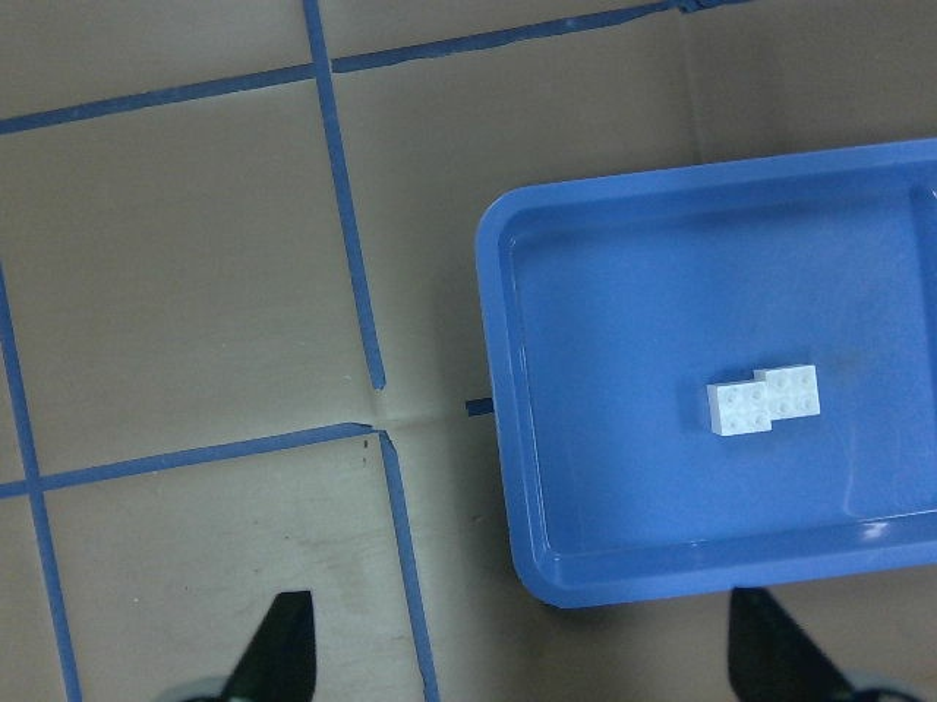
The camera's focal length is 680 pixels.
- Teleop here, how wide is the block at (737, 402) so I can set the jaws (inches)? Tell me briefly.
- Measured across, the block at (737, 402) comes to 1.4 inches.
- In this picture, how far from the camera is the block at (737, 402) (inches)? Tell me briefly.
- The z-distance from the camera to the block at (737, 402) is 17.0 inches.
